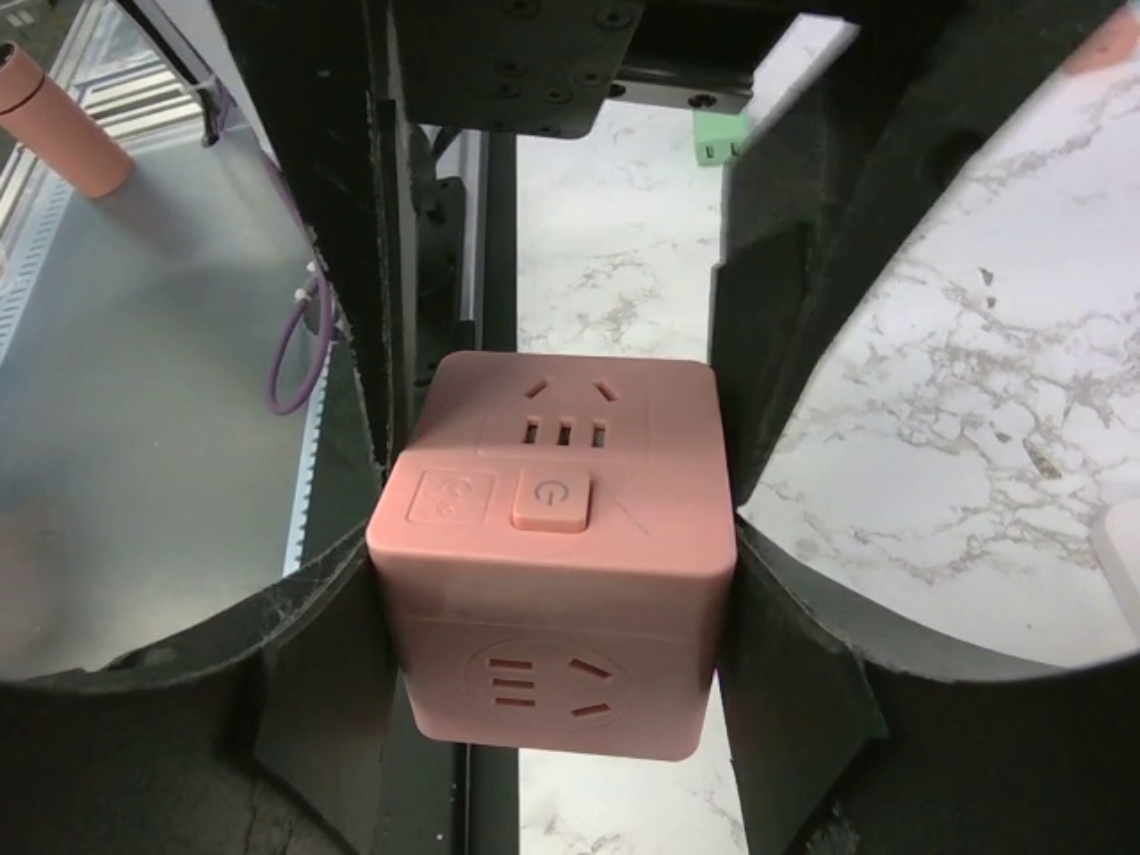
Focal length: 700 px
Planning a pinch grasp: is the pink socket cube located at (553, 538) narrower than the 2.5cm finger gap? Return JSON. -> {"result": false}
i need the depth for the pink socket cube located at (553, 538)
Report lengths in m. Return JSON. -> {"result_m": 0.110}
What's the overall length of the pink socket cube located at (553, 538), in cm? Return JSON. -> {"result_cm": 8.1}
